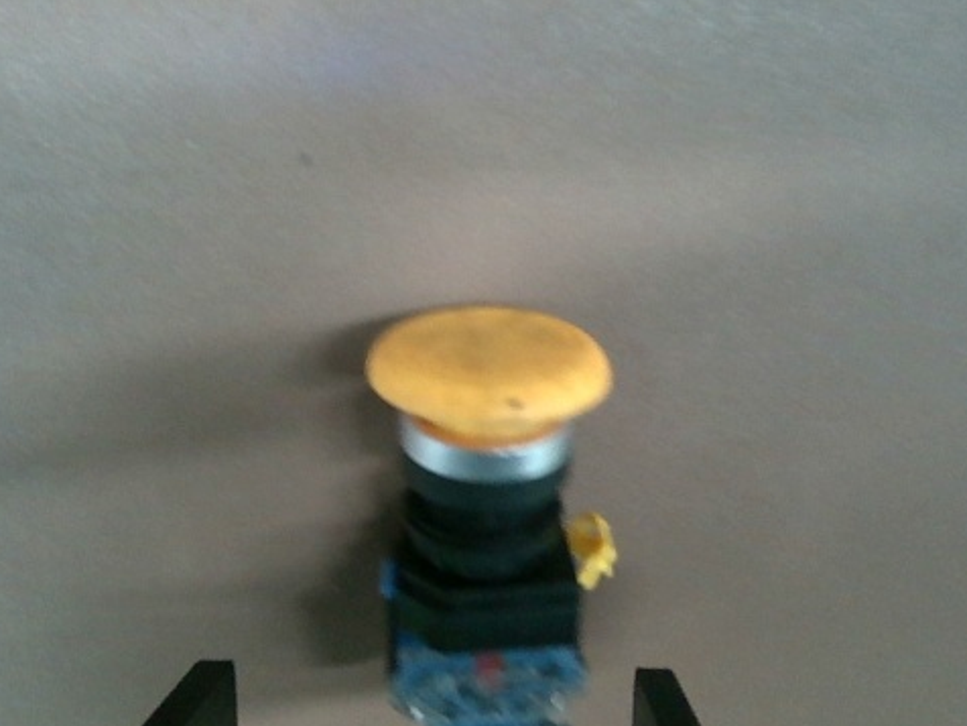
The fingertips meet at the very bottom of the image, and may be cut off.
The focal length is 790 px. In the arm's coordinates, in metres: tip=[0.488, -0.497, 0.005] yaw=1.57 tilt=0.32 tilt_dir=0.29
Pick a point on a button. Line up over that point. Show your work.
Button: pixel (488, 537)
Spot straight below the gripper: (432, 693)
Offset right in the image ≈ 0.011 m
Offset up in the image ≈ 0.054 m
Image right, in the arm's axes = (cos(yaw), sin(yaw)) = (cos(1.57), sin(1.57)) = (0.001, 1.000)
Image up, in the arm's axes = (-sin(yaw), cos(yaw)) = (-1.000, 0.001)
Move = offset right · image right + offset up · image up = 0.011 · (0.001, 1.000) + 0.054 · (-1.000, 0.001) = (-0.054, 0.011) m
Goal = tip + move = (0.488, -0.497) + (-0.054, 0.011) = (0.434, -0.486) m
Distance to move = √((-0.054)² + 0.011²) = 0.055 m
Lined up before moving (within 0.02 m)? 0.055 ≥ 0.02, so no
